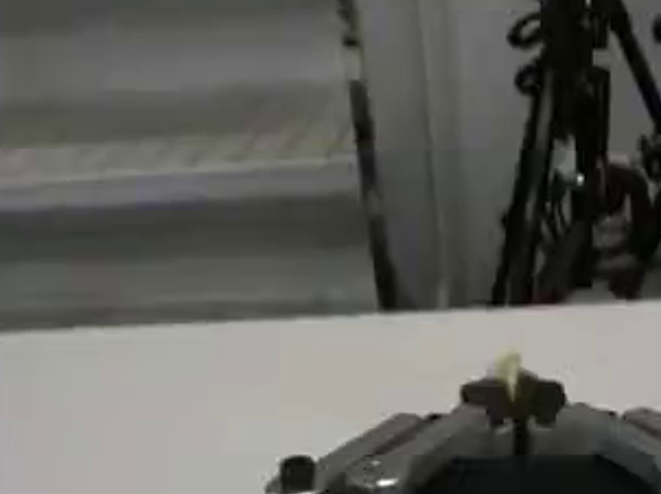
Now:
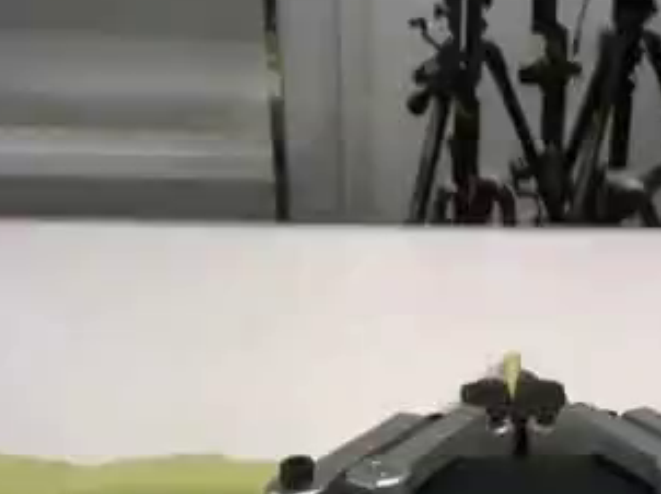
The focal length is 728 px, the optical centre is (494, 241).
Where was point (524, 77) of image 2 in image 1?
[660, 34]
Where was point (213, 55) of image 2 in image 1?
[275, 34]
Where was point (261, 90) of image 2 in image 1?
[337, 72]
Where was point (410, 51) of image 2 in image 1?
[508, 8]
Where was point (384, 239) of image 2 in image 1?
[560, 323]
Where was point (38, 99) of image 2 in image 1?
[88, 102]
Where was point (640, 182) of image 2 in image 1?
out of view
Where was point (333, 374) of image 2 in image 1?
out of view
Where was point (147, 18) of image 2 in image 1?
out of view
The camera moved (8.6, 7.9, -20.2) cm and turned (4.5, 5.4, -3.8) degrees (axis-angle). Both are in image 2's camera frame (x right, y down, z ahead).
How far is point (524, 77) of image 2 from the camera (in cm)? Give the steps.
In image 1: (660, 34)
Lens distortion: small
Corrected for the turn = (660, 34) rotated by (-4.5, -5.4, 3.8) degrees = (598, 106)
Shift in x = 598 − 524 = 74 px
Pixels from centre = 598 − 494 = 104 px
Depth = (focal length × move right − pixels from centre × move ahead) ÷ shift = (728 × 8.6 − 104 × (-20.2)) ÷ 74 = (6260.8 − (-2100.8)) ÷ 74 = 8361.6 ÷ 74 = 113.0 cm
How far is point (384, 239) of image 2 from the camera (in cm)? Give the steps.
In image 1: (560, 323)
Lens distortion: small
Corrected for the turn = (560, 323) rotated by (-4.5, -5.4, 3.8) degrees = (484, 383)
Shift in y = 383 − 239 = 144 px
Pixels from centre = 383 − 241 = 142 px
Depth = (focal length × move down − pixels from centre × move ahead) ÷ shift = (728 × 7.9 − 142 × (-20.2)) ÷ 144 = (5751.2 − (-2868.4)) ÷ 144 = 8619.6 ÷ 144 = 59.9 cm
